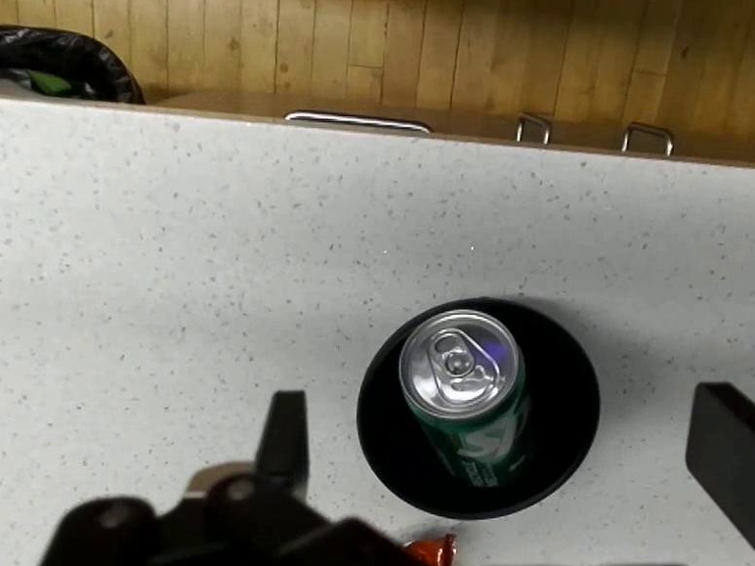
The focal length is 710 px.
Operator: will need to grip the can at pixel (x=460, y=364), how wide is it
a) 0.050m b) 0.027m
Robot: a)
